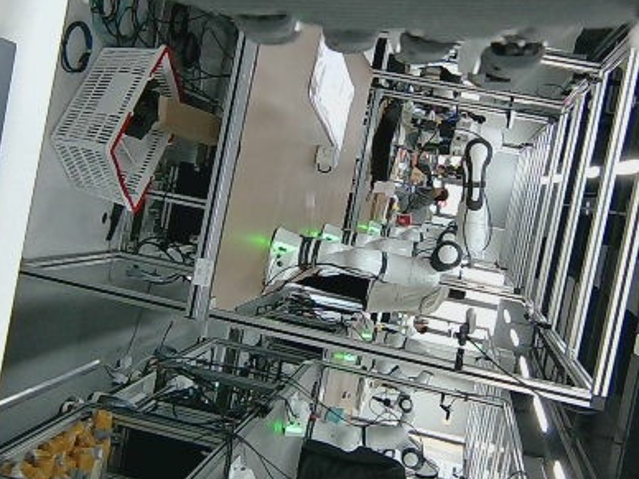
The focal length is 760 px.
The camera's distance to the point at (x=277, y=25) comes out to 15.0 cm.
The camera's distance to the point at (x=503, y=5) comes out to 11.3 cm.
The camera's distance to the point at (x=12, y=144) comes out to 103.0 cm.
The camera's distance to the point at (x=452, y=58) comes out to 18.7 cm.
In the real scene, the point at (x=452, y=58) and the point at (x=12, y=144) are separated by 95.5 cm, point to point.
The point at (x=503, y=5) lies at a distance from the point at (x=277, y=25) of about 5.3 cm.
